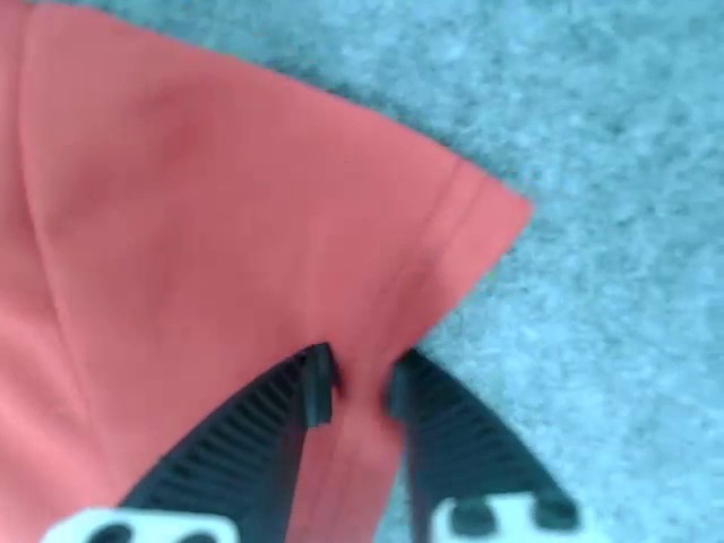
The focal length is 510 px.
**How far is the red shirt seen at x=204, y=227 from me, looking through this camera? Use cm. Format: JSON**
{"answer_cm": 13.0}

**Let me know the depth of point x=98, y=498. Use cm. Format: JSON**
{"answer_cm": 14.7}

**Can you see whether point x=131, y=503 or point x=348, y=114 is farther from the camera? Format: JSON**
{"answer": "point x=348, y=114"}

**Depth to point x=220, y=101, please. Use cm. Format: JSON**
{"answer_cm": 12.4}

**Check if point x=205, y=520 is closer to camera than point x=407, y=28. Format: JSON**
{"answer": true}

